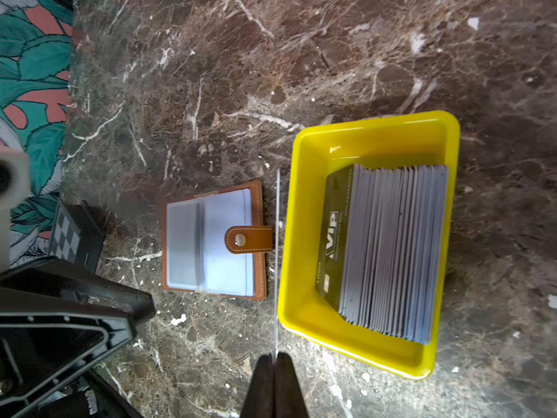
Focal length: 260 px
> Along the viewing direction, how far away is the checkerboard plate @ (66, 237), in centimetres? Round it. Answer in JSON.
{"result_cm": 44}
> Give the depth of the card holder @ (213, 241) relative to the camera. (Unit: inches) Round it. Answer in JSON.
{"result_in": 11}
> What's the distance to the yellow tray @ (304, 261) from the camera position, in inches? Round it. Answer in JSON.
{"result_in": 8}
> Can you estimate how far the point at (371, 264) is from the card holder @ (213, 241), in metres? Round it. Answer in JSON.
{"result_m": 0.17}
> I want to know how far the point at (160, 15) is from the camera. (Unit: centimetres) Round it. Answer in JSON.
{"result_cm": 38}
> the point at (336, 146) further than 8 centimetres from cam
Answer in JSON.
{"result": true}
